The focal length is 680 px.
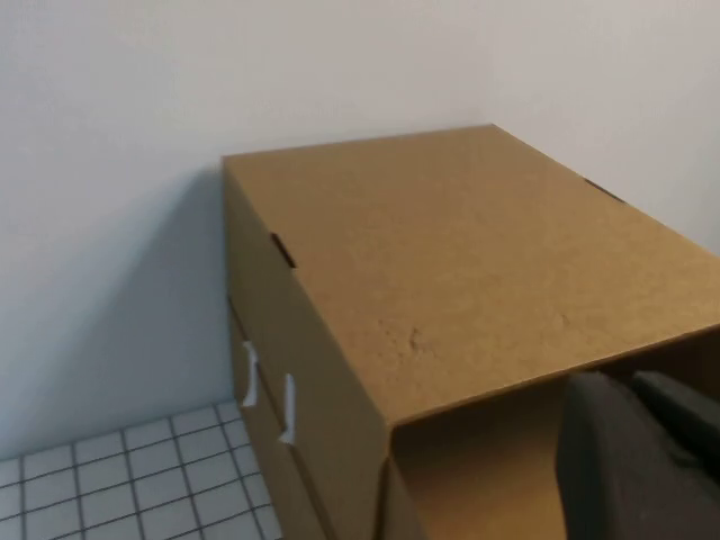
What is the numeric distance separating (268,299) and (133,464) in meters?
0.284

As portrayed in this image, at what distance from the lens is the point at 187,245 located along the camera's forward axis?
623mm

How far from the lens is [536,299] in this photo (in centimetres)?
41.2

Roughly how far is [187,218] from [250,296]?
0.344 feet

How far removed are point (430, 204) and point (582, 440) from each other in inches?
16.72

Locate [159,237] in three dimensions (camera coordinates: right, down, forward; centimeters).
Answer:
(-18.0, -3.4, 60.8)

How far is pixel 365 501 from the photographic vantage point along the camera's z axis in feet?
1.216

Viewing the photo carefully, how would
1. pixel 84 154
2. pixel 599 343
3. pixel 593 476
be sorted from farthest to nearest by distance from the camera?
pixel 84 154 > pixel 599 343 > pixel 593 476

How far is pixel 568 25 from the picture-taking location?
662 millimetres

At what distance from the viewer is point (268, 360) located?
1.771 ft

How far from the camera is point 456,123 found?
67.2 centimetres

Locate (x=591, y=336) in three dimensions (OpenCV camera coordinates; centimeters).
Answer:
(12.7, 3.4, 38.2)

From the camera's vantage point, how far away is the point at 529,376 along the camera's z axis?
354 mm

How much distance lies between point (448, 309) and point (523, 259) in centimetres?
8.1

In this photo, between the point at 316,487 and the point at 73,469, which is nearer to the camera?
the point at 316,487

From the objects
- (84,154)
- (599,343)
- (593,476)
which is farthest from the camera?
(84,154)

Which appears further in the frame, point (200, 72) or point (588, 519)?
point (200, 72)

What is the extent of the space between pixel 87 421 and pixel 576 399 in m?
0.668

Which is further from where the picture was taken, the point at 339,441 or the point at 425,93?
the point at 425,93

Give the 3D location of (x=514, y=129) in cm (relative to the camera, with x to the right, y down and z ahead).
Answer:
(15.6, -15.1, 70.6)

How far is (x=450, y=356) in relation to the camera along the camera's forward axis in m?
0.368

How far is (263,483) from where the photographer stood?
2.124 ft

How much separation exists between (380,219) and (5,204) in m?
0.295
